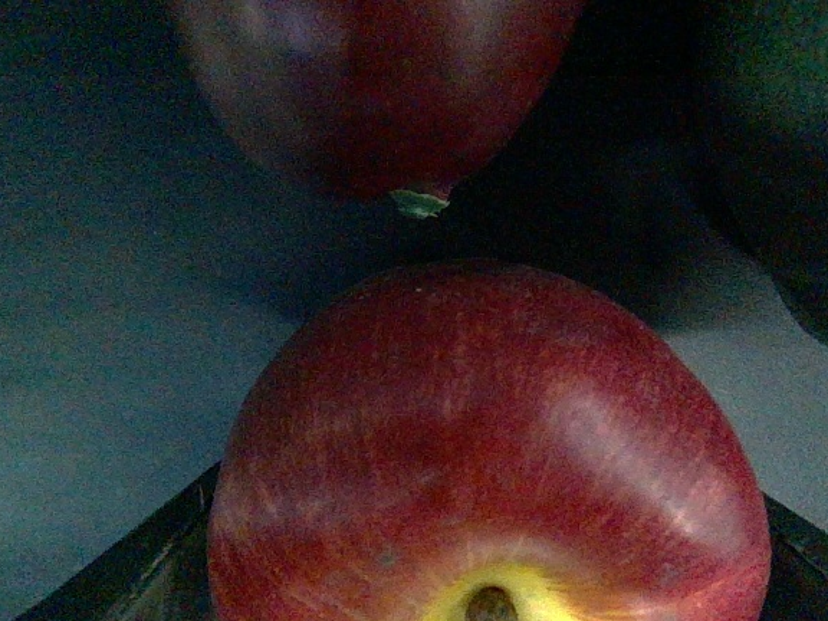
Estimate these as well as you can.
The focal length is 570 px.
In the camera picture, the vertical way to aim at the dark green fruit at (811,158) is up.
The TCP must translate sideways to align with the dark green fruit at (811,158), by 4.3cm right.
